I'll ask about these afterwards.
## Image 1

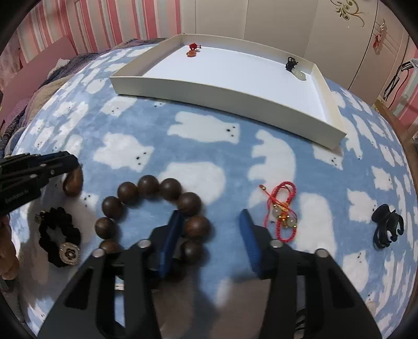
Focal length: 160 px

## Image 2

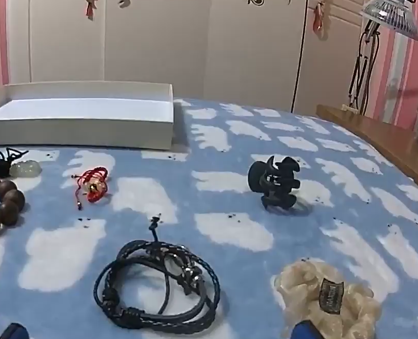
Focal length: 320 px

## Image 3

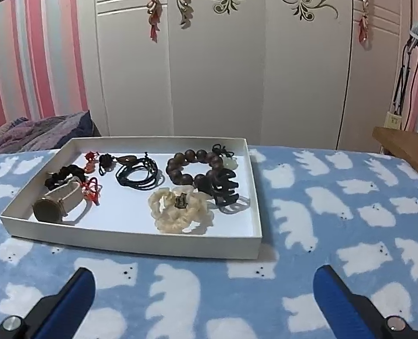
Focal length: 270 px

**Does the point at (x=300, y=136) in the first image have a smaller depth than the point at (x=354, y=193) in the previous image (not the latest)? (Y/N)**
Y.

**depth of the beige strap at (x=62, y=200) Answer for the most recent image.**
~29.8cm.

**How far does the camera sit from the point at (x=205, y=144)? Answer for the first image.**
~15.9cm.

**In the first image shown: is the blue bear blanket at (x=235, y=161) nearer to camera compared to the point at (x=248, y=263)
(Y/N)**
N.

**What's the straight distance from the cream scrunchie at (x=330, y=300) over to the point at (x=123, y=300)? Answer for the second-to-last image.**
~11.9cm.

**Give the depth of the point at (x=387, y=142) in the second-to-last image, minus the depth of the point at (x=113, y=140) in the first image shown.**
47.4cm.

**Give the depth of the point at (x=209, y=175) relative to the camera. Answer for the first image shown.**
~14.2cm.

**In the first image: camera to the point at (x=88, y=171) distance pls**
~14.0cm.

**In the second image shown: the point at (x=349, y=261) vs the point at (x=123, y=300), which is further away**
The point at (x=349, y=261).

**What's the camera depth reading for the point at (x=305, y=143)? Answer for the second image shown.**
~45.9cm.

